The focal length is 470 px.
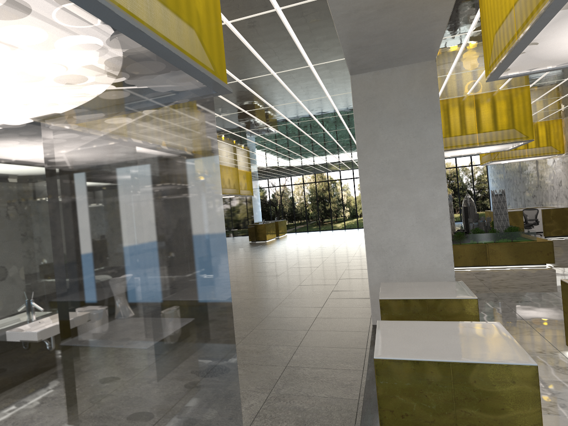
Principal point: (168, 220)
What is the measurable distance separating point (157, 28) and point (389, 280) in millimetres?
8579

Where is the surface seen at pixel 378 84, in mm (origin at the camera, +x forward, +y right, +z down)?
(9927, 4406, -2844)

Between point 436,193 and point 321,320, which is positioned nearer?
point 436,193

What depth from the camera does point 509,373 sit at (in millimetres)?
4104

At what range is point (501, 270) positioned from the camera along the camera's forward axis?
1548 cm

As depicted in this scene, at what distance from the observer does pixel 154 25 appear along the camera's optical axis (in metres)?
3.28

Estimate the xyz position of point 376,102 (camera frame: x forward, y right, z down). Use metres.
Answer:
(9.96, 4.38, -2.48)

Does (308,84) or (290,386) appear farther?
(308,84)

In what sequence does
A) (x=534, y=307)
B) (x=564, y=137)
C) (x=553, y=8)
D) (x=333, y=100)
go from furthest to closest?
(x=564, y=137)
(x=333, y=100)
(x=534, y=307)
(x=553, y=8)

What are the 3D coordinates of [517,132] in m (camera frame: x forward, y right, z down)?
(15.40, 11.36, -2.84)

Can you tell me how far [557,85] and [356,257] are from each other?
33.3ft

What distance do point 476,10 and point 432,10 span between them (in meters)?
2.40

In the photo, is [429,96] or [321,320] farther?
[321,320]

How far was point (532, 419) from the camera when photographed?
405 cm

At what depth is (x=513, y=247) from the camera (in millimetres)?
15846

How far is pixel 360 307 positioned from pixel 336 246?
60.4 ft

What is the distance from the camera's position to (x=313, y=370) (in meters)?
7.65

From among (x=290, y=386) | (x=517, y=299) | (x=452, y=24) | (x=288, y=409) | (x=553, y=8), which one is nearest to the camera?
(x=553, y=8)

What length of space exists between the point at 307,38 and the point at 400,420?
23.6 ft

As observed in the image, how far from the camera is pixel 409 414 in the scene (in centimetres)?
445

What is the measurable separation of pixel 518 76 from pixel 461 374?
4336 mm

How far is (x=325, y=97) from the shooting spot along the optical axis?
14.4 metres

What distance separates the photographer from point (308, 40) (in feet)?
30.6
